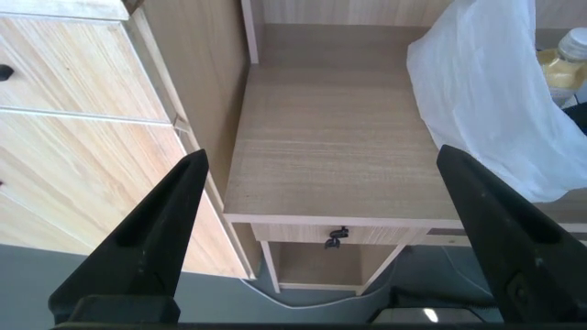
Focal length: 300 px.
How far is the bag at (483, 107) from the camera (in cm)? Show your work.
True span ≈ 16.3 cm
Opposite edges: (428, 129), (546, 84)
Apparent span = sqrt((546 - 428)^2 + (129 - 84)^2) = 126 px
Distance = focal length * true span / apparent span = 300 * 16.3 / 126 = 38.8 cm
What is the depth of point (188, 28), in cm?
35.8
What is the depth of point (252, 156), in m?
0.473
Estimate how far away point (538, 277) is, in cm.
7.5
